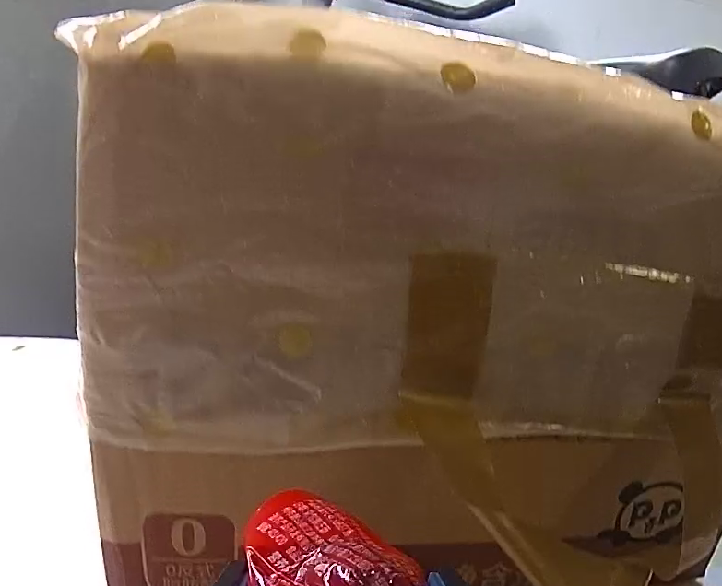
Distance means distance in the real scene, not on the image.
direct distance point 305,245–point 396,3 = 132.2 centimetres
point 424,490 to point 59,295 straight line = 131.3 centimetres
distance from point 183,489 to point 391,490 = 7.9 centimetres
point 424,490 depth value = 26.1 centimetres
lens-to-point 396,3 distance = 139.3 centimetres
